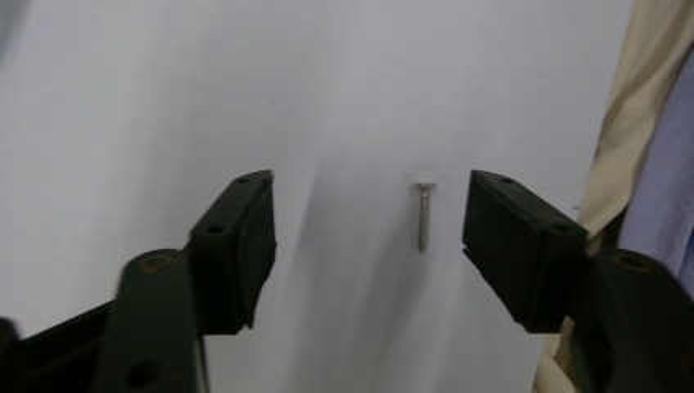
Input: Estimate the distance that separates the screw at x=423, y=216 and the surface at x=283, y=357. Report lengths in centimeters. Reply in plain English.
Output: approx 7.0 cm
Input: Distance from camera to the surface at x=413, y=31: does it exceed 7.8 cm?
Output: yes
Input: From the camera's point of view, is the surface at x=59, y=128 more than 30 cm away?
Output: no
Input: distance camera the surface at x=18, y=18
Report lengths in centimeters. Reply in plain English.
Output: Close to 12.3 cm.
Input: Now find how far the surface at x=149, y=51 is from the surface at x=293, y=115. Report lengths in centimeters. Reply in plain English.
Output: Just about 5.6 cm.
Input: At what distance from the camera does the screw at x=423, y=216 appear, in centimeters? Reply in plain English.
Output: Its depth is about 12.8 cm.
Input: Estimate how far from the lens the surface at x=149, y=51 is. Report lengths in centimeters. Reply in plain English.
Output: The camera is 12.5 cm from the surface at x=149, y=51.
